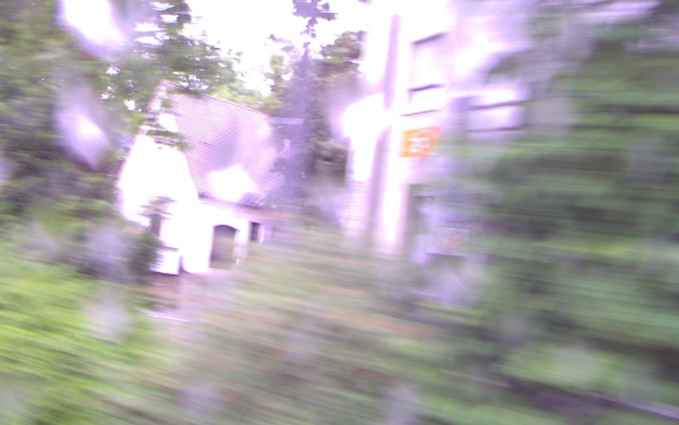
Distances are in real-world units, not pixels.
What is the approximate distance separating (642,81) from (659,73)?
45mm

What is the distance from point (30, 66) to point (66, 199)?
5.83 ft

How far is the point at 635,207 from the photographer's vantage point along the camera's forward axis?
6.18 ft

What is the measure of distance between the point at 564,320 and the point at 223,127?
38112mm

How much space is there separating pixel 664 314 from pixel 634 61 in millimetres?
752

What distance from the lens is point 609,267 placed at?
1.83 metres

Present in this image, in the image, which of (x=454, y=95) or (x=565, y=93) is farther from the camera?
(x=454, y=95)

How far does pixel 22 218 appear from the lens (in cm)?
600

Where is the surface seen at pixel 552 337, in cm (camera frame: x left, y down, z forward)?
(-64, 37, 206)

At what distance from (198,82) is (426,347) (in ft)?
18.3

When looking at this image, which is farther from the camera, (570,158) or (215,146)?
(215,146)

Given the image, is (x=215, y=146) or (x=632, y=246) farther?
(x=215, y=146)

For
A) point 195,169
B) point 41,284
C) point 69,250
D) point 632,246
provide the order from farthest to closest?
point 195,169, point 69,250, point 41,284, point 632,246

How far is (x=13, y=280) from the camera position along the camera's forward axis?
415cm

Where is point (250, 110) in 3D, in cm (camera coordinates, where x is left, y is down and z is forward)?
(666, -721, 4920)

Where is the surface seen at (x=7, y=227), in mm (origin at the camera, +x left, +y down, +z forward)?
(3033, 128, 5860)

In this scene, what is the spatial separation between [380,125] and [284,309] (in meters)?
11.4

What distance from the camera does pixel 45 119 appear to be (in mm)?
6219

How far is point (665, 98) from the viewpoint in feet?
6.08

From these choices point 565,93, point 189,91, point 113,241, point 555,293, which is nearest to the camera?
point 555,293

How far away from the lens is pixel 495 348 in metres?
2.22

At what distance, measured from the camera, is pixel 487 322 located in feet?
8.06

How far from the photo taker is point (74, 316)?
11.5 feet
